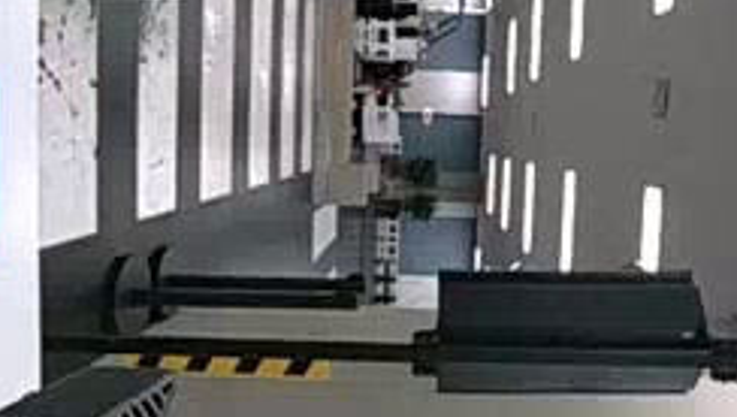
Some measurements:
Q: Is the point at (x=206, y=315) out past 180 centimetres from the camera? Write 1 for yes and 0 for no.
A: 1
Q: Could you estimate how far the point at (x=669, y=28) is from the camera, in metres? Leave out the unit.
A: 4.149
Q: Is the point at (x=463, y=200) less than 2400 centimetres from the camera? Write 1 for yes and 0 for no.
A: 1
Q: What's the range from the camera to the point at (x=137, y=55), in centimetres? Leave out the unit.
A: 256.9
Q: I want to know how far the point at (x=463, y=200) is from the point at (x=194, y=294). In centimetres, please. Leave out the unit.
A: 939.2
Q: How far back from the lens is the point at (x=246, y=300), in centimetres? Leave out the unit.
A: 254.6
